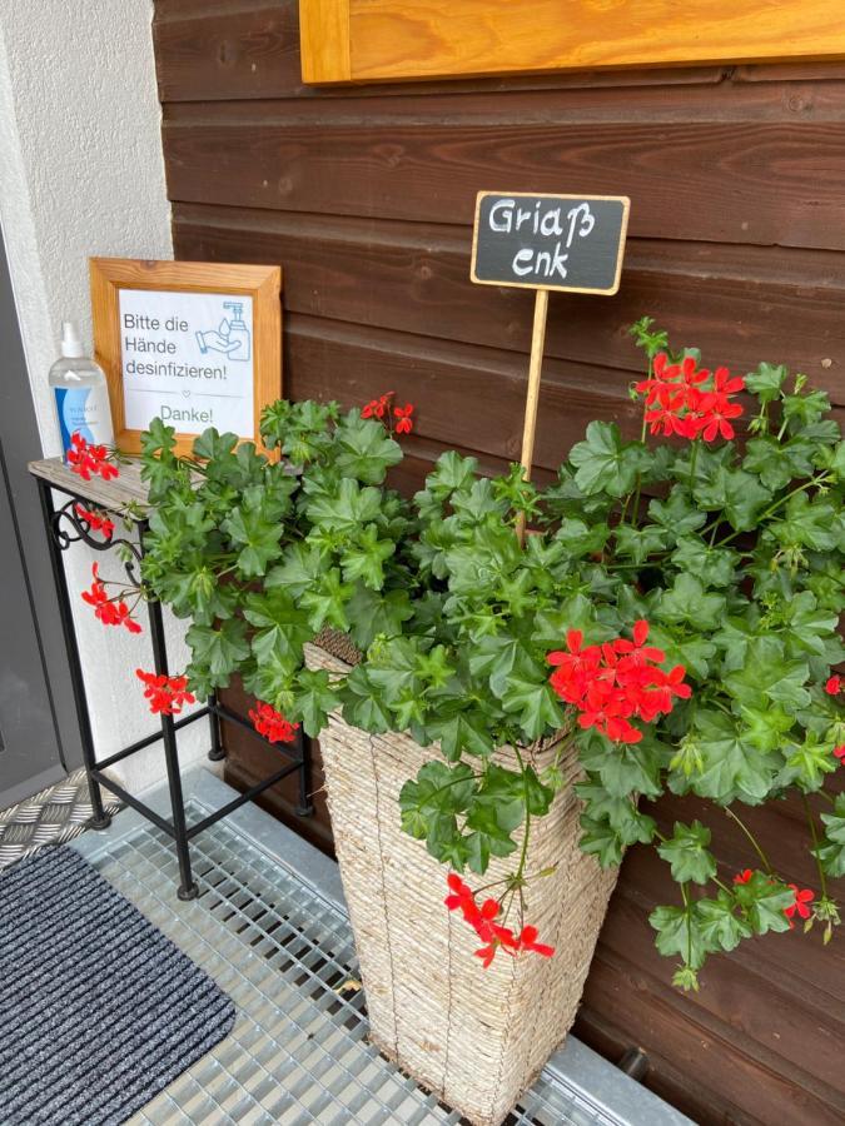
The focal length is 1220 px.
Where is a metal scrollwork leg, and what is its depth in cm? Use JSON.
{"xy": [73, 647], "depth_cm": 207.8}
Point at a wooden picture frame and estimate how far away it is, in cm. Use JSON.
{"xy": [185, 338], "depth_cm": 196.3}
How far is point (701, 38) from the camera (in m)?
1.385
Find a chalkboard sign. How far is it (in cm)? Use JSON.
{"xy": [550, 240], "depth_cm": 145.5}
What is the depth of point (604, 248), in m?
1.426
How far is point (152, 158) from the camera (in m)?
1.998
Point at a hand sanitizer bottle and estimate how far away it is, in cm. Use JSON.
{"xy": [80, 393], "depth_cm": 189.0}
